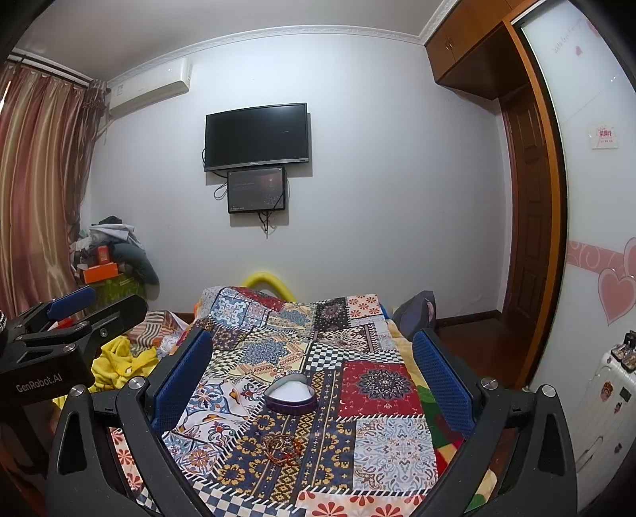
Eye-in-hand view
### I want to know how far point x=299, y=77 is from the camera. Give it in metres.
Somewhere near 1.422 m.

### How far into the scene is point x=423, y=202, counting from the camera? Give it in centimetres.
Somewhere near 159.5 cm.

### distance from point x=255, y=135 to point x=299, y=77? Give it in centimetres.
The distance is about 58.0 cm.

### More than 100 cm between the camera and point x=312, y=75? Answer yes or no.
yes

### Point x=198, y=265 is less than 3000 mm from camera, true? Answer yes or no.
yes

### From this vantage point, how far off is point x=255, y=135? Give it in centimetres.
I'd say 144.9 cm.

